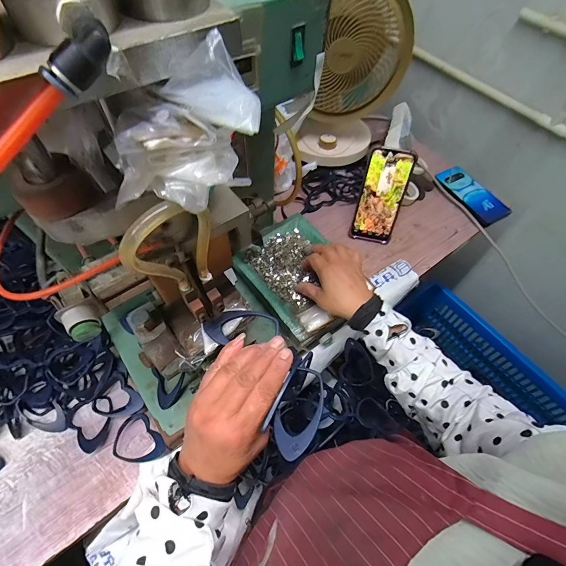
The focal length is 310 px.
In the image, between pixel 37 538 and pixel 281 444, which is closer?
pixel 281 444

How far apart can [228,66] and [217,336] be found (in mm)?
232

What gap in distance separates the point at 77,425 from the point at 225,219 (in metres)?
0.385

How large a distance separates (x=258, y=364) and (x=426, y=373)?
22.5 centimetres

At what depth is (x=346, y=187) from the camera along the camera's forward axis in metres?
0.678

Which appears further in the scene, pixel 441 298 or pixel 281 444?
pixel 441 298

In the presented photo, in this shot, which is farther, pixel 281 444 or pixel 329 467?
pixel 329 467

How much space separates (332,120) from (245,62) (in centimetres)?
45.0

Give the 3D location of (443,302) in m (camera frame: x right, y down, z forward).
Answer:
(0.501, 0.062, 0.973)

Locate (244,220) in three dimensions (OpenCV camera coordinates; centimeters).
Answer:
(-3.2, -5.1, 25.6)

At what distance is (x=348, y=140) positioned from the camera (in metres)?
0.684

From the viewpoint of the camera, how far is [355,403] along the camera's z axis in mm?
490

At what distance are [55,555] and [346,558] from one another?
0.363 metres

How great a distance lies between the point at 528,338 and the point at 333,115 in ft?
3.485

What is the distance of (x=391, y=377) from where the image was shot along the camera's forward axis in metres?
0.410

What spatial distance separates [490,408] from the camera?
1.109 ft

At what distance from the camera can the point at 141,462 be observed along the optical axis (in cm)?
39.7

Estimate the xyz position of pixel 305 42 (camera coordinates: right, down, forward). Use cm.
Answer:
(2.0, -20.6, 26.8)

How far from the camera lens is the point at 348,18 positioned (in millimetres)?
495

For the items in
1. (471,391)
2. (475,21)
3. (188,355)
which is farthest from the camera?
(475,21)

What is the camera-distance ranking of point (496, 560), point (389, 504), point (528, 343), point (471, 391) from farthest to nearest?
point (528, 343) > point (471, 391) > point (389, 504) > point (496, 560)

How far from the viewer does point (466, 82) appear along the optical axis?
0.804 m

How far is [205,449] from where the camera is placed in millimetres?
255
